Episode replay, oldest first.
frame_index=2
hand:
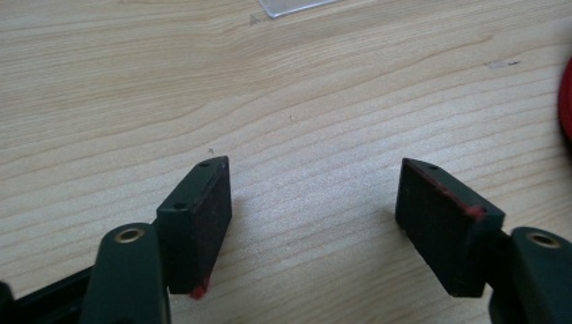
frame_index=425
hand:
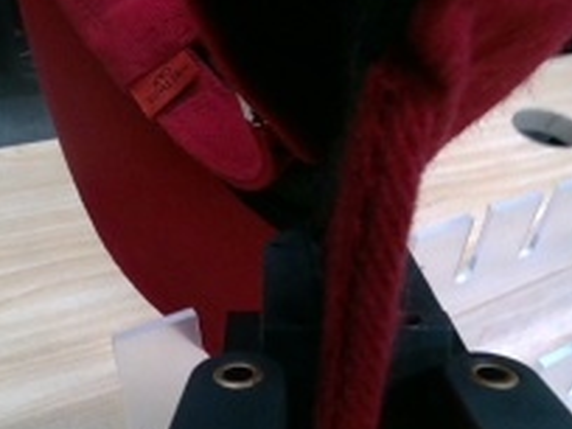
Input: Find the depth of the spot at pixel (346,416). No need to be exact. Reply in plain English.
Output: Maybe 7cm.
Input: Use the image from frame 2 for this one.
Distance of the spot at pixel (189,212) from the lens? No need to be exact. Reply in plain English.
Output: Roughly 7cm from the viewpoint.
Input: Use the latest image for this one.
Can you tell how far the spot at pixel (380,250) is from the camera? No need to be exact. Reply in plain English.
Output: The spot at pixel (380,250) sits about 7cm away.
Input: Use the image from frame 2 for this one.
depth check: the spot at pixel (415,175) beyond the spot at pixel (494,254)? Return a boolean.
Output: true
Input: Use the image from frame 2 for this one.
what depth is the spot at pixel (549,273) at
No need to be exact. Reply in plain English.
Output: 6cm, roughly.
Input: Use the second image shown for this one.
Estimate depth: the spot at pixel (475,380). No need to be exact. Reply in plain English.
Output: I'd say 7cm.
